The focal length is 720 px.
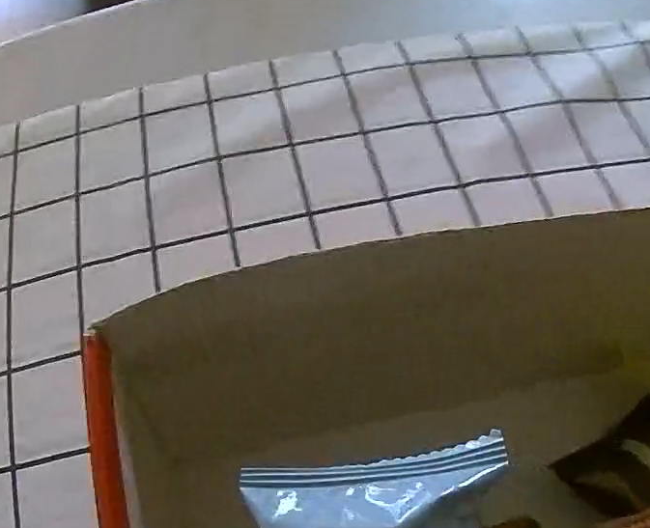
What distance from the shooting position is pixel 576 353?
0.27m

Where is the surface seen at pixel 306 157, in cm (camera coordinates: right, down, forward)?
(-1.0, -5.5, 36.9)

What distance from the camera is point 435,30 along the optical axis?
42.7 centimetres

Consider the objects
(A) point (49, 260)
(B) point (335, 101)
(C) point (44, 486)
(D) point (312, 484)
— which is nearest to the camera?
(D) point (312, 484)

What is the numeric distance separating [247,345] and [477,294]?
0.07m

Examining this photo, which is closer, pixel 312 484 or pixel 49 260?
pixel 312 484

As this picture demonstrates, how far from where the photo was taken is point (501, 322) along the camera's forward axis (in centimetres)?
24.2

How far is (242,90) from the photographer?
40.1 centimetres

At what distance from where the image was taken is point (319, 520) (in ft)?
0.45

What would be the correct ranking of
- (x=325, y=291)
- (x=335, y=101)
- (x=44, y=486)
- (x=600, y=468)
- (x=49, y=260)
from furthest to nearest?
(x=335, y=101)
(x=49, y=260)
(x=44, y=486)
(x=600, y=468)
(x=325, y=291)

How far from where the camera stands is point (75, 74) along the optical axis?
0.42 meters

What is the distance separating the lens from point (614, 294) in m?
0.24

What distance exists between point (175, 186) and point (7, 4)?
1.92m

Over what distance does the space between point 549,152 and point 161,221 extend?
0.20 m

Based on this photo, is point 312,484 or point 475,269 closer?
point 312,484

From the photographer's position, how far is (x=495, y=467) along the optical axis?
14.2 cm

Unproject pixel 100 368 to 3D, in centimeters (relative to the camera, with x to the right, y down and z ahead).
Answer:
(-6.1, 2.7, 19.0)

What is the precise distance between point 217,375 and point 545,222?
11.2 centimetres

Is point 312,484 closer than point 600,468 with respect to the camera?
Yes

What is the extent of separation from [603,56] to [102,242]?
0.31 metres

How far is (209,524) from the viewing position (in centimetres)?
26.0

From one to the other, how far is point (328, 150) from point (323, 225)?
4.9cm

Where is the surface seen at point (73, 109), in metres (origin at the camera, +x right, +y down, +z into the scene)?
(-0.147, -0.094, 0.403)
